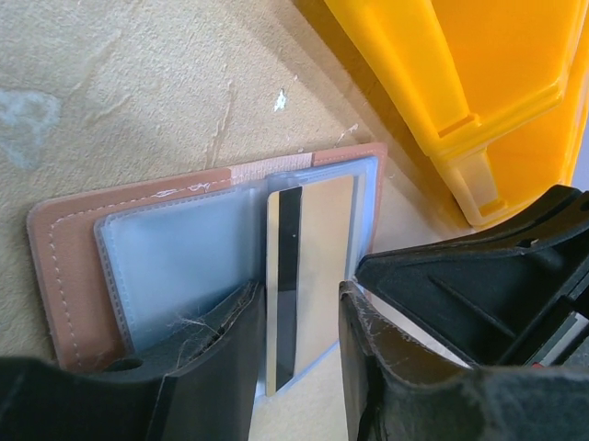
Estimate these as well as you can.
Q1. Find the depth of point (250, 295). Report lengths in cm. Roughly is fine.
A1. 13 cm

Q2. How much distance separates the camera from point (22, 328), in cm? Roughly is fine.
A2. 10 cm

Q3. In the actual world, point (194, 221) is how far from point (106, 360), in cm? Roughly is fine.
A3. 5 cm

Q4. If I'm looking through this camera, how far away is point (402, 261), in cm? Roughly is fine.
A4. 19 cm

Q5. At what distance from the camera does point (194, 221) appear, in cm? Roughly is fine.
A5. 13 cm

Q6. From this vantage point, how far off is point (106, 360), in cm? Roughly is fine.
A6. 11 cm

